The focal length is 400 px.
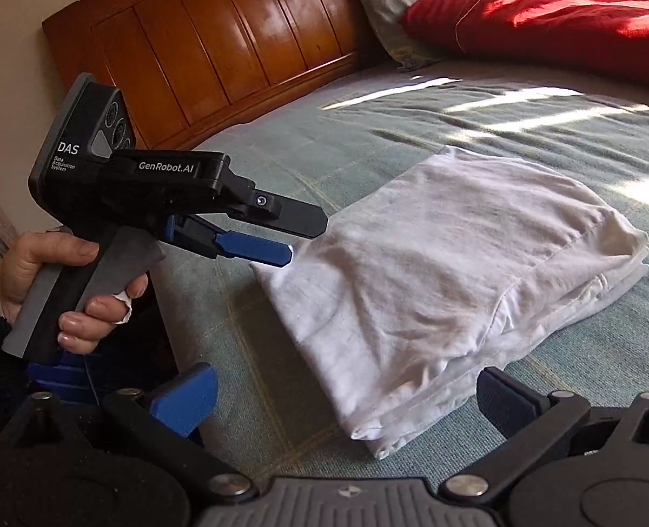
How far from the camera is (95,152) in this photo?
0.205 metres

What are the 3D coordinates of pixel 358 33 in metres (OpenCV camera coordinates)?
(0.094, -0.707, 1.095)

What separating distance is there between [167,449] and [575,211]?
1.000 ft

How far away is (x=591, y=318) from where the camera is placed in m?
0.217

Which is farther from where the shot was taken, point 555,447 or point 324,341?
point 324,341

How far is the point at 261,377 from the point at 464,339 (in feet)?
0.444

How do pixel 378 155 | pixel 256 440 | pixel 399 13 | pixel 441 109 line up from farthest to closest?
pixel 399 13 → pixel 441 109 → pixel 378 155 → pixel 256 440

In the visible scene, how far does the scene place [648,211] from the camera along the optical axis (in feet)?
0.902

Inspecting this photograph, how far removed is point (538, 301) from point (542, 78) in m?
0.624

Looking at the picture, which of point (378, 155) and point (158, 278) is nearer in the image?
point (158, 278)

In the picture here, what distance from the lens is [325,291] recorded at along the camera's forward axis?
29.0 centimetres

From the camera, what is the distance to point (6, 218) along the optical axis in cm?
89.9

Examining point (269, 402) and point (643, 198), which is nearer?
point (269, 402)

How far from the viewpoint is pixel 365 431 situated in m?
0.192

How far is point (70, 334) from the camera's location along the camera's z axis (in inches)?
8.03

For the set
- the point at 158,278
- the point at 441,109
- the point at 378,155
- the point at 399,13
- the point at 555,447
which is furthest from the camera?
the point at 399,13

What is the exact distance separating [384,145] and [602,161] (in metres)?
0.288

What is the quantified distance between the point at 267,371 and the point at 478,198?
8.59 inches

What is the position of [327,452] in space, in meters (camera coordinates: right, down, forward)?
(0.001, 0.103, 0.204)

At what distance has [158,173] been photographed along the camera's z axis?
18.0cm

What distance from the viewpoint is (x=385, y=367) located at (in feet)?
0.721

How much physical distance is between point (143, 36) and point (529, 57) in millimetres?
941

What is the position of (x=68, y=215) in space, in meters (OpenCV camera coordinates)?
(-0.160, -0.031, 0.215)
